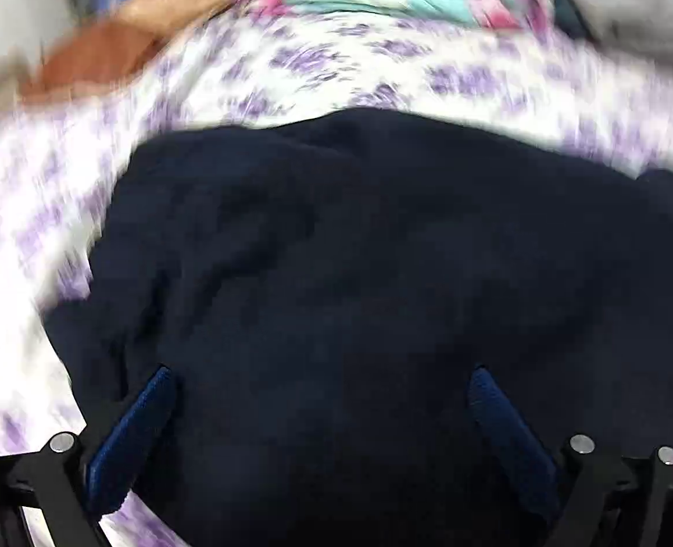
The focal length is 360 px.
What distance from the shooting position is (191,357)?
11.6cm

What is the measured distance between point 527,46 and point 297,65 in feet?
0.77

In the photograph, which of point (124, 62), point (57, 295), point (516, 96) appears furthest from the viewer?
point (124, 62)

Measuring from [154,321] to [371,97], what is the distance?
0.22m

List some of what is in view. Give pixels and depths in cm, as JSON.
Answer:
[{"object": "orange cloth", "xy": [132, 34], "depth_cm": 34.3}]

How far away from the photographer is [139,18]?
0.35 metres

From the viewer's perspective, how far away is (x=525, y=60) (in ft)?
0.83

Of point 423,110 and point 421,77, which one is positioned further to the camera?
point 421,77

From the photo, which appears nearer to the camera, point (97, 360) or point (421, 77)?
point (97, 360)

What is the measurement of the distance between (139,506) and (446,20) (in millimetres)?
486

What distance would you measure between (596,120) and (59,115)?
0.61 meters

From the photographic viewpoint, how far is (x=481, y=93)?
0.23 metres

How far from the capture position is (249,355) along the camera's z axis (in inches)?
4.65

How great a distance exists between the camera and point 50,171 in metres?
0.26

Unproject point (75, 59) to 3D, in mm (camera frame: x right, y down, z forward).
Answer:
(-394, -328, 362)

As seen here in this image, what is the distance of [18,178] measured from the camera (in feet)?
0.89

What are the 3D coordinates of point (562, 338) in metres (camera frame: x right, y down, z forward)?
(0.087, 0.025, 0.116)

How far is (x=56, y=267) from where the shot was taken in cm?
17.6
